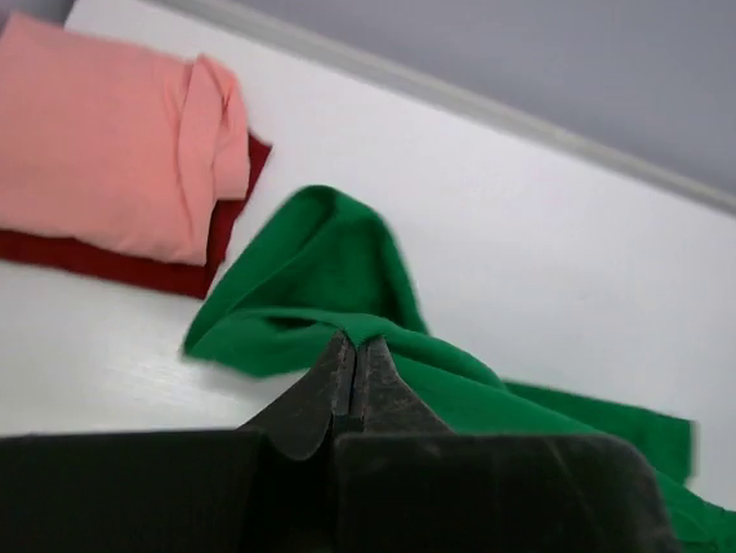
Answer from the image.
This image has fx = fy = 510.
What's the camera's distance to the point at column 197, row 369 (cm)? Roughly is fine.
Approximately 47 centimeters.
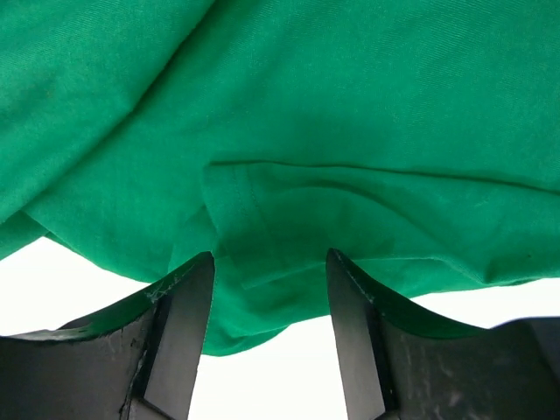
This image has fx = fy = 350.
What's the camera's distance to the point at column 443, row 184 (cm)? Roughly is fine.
Approximately 14 centimeters.
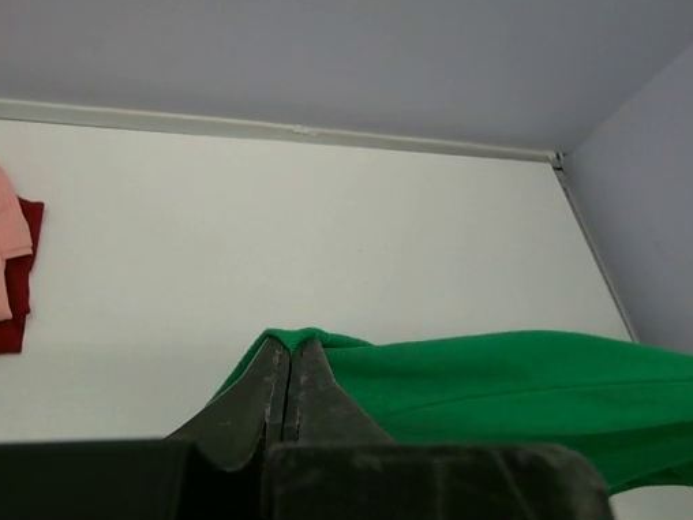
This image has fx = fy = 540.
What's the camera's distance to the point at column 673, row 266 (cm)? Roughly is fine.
Approximately 89 centimeters.
